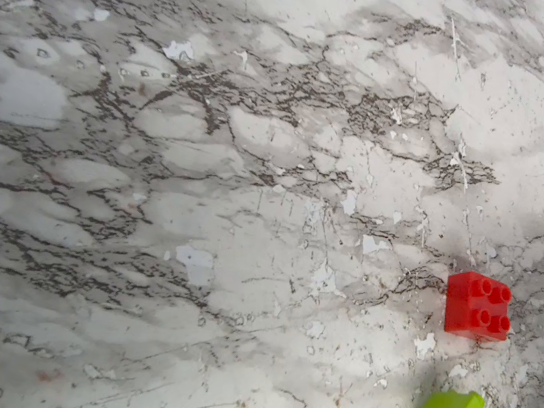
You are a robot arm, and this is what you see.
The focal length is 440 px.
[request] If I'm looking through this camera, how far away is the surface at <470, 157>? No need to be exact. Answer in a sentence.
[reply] The estimated depth of the surface at <470, 157> from the camera is 27 cm.
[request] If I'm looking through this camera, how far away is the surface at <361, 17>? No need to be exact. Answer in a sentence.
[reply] The estimated depth of the surface at <361, 17> from the camera is 26 cm.
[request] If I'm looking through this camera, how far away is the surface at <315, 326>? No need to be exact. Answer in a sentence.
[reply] The estimated depth of the surface at <315, 326> from the camera is 20 cm.
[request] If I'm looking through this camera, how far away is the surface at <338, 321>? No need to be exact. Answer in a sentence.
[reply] The estimated depth of the surface at <338, 321> from the camera is 21 cm.
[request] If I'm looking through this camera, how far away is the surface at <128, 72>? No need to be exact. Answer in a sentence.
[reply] The estimated depth of the surface at <128, 72> from the camera is 21 cm.
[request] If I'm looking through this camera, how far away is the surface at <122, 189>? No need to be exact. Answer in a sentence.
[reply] The estimated depth of the surface at <122, 189> from the camera is 19 cm.
